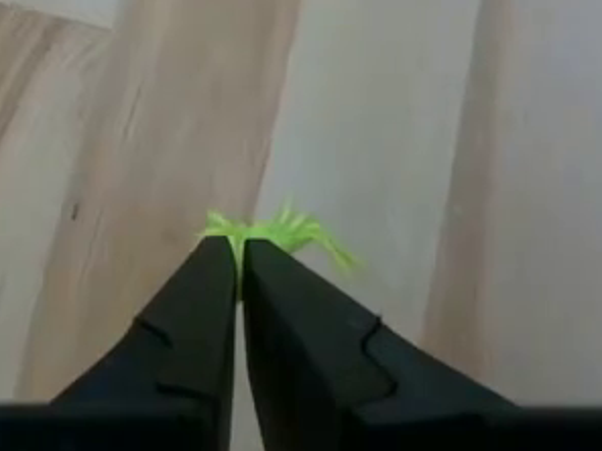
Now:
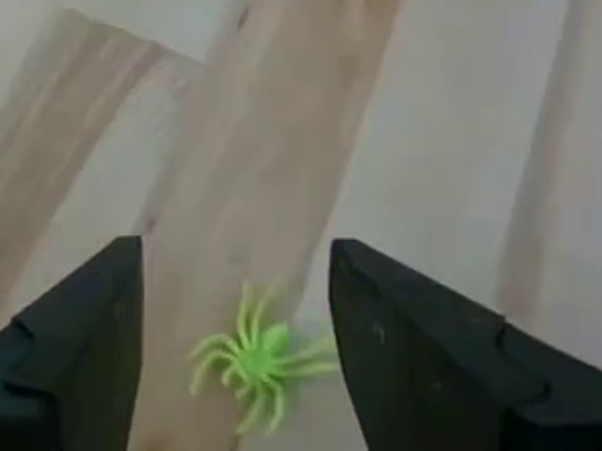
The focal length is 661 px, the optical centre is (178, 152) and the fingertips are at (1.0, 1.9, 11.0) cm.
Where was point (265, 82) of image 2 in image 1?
[179, 40]
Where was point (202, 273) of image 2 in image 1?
[138, 251]
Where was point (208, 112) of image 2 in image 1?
[121, 82]
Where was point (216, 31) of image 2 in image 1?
out of view
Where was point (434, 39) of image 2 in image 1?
out of view
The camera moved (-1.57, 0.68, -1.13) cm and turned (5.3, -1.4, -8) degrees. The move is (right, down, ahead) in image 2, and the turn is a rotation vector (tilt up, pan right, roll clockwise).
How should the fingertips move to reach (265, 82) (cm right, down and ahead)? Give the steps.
Match in image 1: (179, 40)
Lens distortion: small
With the camera's turn undone = (179, 40) rotated by (-5.3, 1.4, 8) degrees = (206, 104)
Disparity in x = 206 - 265 = -59 px
Pixels from centre = 206 - 178 = 28 px
Depth = (focal length × move right - pixels from centre × move ahead) / disparity = (661 × (-1.57) - 28 × (-1.13)) / (-59) = (-1037.77 - (-31.64)) / (-59) = -1006.13 / (-59) = 17.1 cm
Right of the camera = (x - centre x) × depth / focal length = (265 - 178) × 17.1 / 661 = 2.3 cm
Down from the camera = (y - centre y) × depth / focal length = (82 - 152) × 17.1 / 661 = -1.8 cm
From the fingertips = (right, down, depth) - fingertips = (2.3, -1.8, 17.1) - (1.0, 1.9, 11.0) = (1.3, -3.7, 6.1) cm
Between the fingers? no
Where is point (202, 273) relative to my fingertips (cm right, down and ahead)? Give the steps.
Match in image 1: (138, 251)
Lens distortion: small
With the camera's turn undone = (138, 251) rotated by (-5.3, 1.4, 8) degrees = (136, 309)
Disparity in x = 136 - 202 = -66 px
Pixels from centre = 136 - 178 = -42 px
Depth = (focal length × move right - pixels from centre × move ahead) / disparity = (661 × (-1.57) - (-42) × (-1.13)) / (-66) = (-1037.77 - 47.46) / (-66) = -1085.23 / (-66) = 16.4 cm
Right of the camera = (x - centre x) × depth / focal length = (202 - 178) × 16.4 / 661 = 0.6 cm
Down from the camera = (y - centre y) × depth / focal length = (273 - 152) × 16.4 / 661 = 3.0 cm
From the fingertips = (right, down, depth) - fingertips = (0.6, 3.0, 16.4) - (1.0, 1.9, 11.0) = (-0.4, 1.1, 5.4) cm
Between the fingers? no
